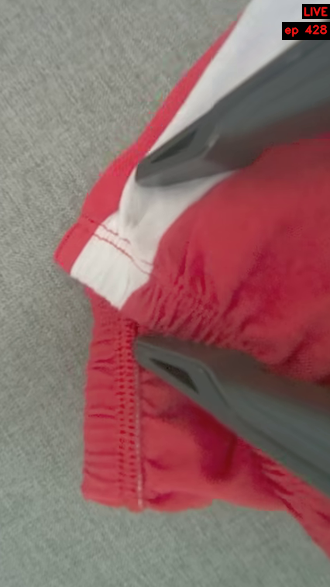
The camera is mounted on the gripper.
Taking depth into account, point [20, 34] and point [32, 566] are 17.9 centimetres apart.
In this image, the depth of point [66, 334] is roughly 12.0 centimetres.
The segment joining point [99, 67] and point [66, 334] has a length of 8.8 centimetres.
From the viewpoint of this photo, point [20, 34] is 11.6 centimetres away.
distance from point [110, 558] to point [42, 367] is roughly 6.6 centimetres
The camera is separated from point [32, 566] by 12.5 centimetres.
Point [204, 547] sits 12.3 centimetres from the camera.
